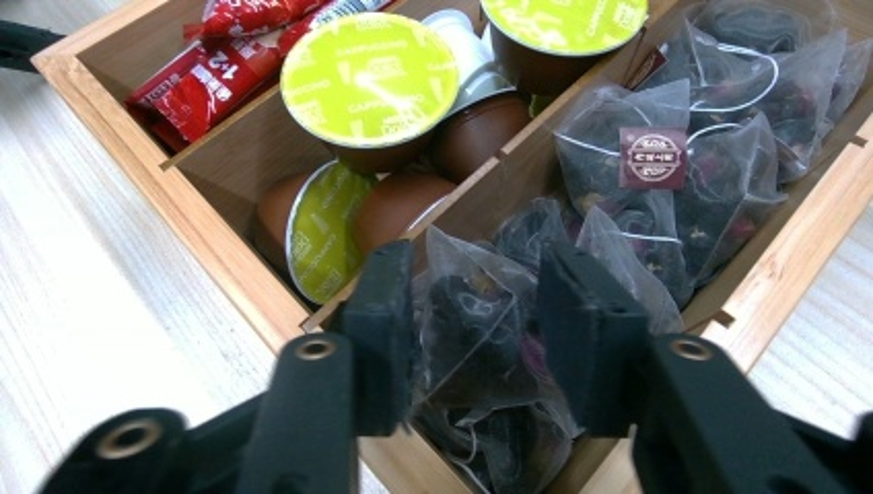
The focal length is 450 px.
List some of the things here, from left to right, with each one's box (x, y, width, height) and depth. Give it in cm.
wooden compartment box: [35, 0, 838, 492], 14.6 cm
red candy packet: [152, 35, 130, 107], 16.8 cm

